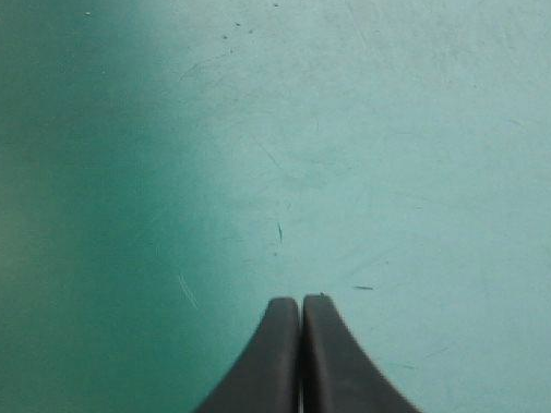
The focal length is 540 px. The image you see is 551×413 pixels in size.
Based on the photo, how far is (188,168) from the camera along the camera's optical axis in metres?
0.299

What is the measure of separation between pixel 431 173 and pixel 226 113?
0.122m

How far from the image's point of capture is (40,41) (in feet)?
1.123

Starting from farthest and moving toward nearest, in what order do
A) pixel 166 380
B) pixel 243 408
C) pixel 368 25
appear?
1. pixel 368 25
2. pixel 166 380
3. pixel 243 408

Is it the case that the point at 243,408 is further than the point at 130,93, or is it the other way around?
the point at 130,93

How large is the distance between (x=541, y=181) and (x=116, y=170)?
23.2 cm

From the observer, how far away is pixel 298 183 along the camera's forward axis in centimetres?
29.3

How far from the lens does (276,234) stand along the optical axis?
0.918ft

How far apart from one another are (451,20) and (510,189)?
0.410 feet

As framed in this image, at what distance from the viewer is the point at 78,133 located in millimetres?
311

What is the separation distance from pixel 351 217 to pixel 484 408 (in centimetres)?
10.8

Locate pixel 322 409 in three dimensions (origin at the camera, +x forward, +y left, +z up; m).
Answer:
(0.077, -0.007, -0.029)

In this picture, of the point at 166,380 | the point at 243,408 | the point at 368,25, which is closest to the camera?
the point at 243,408

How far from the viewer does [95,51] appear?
33.8 cm

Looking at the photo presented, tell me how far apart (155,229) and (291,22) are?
163mm

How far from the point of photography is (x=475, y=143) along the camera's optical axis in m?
0.301

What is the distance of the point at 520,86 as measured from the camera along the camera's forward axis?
0.319m

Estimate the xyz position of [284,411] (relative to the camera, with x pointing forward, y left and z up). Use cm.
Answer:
(7.5, -0.1, -2.8)

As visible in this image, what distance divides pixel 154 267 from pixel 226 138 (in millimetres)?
83

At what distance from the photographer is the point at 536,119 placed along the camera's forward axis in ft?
1.009

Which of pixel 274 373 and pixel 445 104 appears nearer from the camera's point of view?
pixel 274 373

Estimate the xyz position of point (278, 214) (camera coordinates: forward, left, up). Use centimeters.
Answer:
(28.5, -0.2, -0.4)

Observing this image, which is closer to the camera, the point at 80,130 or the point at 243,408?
the point at 243,408
